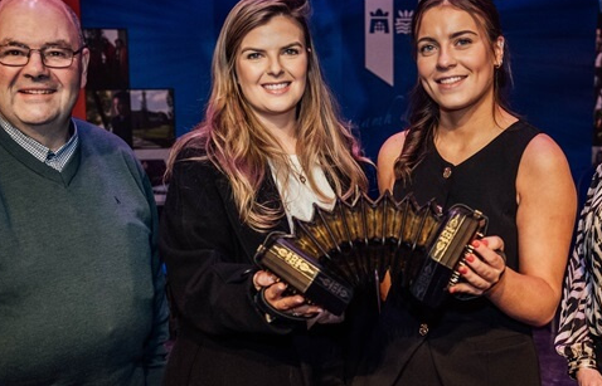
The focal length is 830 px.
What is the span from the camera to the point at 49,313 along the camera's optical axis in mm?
2011

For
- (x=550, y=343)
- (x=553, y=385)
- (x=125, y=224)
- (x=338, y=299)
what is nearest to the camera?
(x=338, y=299)

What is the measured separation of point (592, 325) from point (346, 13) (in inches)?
203

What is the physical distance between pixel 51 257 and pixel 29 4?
63 centimetres

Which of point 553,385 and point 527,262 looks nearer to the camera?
point 527,262

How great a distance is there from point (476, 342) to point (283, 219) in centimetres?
58

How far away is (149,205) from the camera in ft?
7.72

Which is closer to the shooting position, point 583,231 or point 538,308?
point 538,308

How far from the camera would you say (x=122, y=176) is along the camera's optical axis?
90.0 inches

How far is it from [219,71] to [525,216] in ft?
2.91

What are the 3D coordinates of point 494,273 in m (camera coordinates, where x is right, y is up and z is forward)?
(0.44, -0.18, 1.85)

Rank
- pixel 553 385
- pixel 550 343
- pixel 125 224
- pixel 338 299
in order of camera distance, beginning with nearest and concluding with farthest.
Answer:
pixel 338 299, pixel 125 224, pixel 553 385, pixel 550 343

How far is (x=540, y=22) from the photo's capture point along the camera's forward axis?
23.2ft

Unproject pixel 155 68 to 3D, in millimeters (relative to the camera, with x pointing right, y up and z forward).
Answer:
(-1204, 1033, 7057)

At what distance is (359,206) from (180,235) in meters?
0.49

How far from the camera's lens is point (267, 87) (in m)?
2.19

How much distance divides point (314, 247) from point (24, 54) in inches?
34.5

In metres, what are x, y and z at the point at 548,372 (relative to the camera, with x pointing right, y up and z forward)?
(1.70, -1.23, 5.55)

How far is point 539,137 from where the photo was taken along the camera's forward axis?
2114 millimetres

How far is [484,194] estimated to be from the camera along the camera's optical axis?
82.7 inches

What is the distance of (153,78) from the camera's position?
278 inches

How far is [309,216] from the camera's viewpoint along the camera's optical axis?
2194 mm
